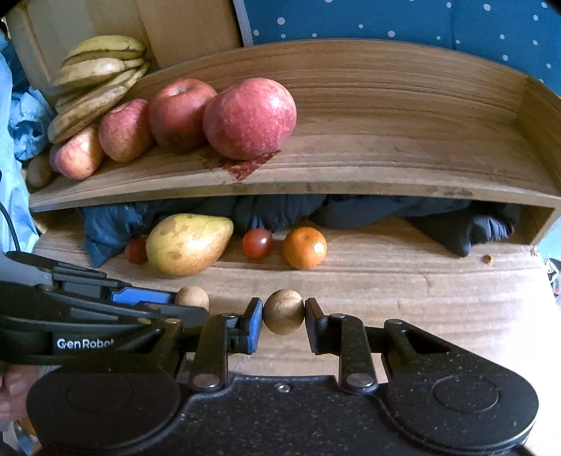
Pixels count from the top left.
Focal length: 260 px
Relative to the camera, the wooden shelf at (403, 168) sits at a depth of 6.4 inches.
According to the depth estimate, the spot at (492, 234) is 6.7 inches from the camera.
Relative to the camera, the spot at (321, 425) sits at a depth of 1.7 inches.
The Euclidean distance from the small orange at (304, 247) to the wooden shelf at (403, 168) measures 3.6 inches.
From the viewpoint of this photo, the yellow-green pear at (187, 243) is 7.3 inches away.
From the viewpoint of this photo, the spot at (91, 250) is 9.6 inches away.
